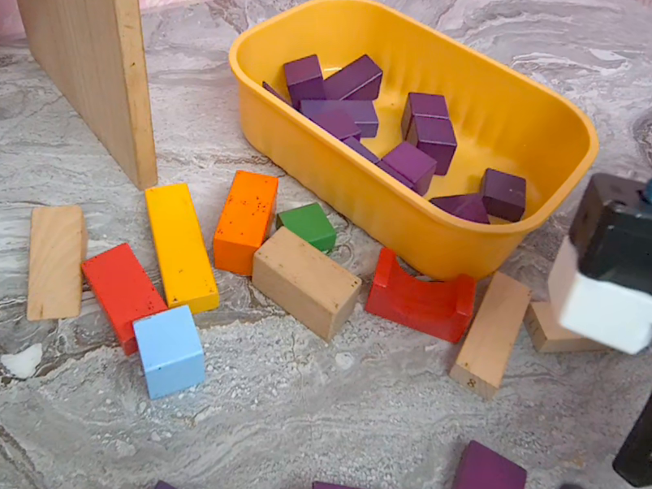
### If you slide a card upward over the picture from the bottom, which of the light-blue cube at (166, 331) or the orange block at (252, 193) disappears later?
the orange block

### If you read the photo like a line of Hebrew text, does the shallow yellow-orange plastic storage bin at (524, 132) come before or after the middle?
before

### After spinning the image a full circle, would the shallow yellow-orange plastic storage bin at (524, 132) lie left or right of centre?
right

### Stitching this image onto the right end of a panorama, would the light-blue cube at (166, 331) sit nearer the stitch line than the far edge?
yes

